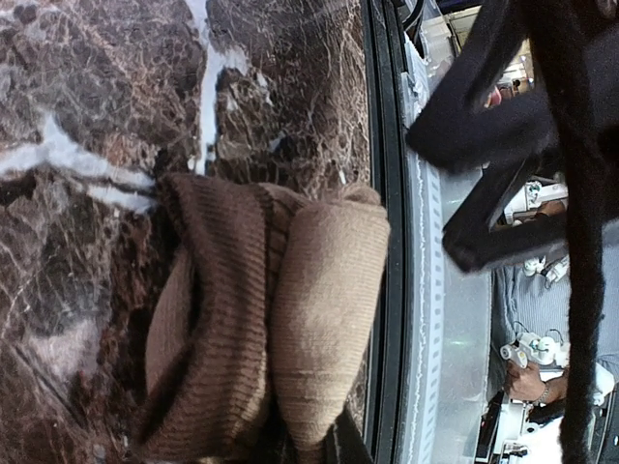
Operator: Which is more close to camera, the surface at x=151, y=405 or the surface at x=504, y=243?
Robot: surface at x=151, y=405
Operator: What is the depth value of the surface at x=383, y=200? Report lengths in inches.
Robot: 7
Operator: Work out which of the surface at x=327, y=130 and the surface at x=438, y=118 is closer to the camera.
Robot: surface at x=438, y=118
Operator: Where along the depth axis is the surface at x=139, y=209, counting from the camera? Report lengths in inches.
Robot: 3
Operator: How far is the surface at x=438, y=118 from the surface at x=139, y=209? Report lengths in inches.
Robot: 3
